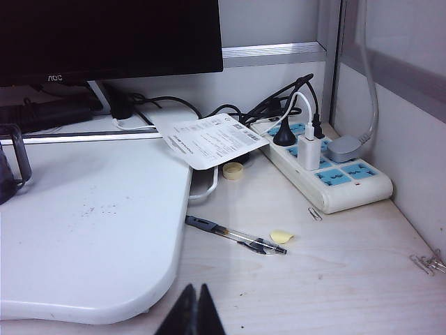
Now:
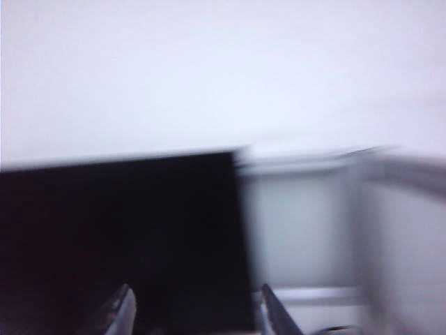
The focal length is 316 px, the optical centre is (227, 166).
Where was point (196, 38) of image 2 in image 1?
out of view
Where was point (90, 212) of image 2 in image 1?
out of view
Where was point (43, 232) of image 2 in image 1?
out of view
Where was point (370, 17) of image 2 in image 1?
out of view
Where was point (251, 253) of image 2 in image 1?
out of view
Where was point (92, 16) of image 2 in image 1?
out of view
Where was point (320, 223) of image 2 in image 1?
out of view
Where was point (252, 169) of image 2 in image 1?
out of view
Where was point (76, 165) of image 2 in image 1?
out of view
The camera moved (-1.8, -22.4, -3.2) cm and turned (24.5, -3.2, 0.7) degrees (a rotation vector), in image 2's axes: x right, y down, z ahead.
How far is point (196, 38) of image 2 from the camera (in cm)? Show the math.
Match in image 1: out of view, so can't triangulate
Estimated depth ≈ 65.2 cm
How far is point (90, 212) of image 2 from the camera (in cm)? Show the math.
Match in image 1: out of view, so can't triangulate
Estimated depth ≈ 55.3 cm
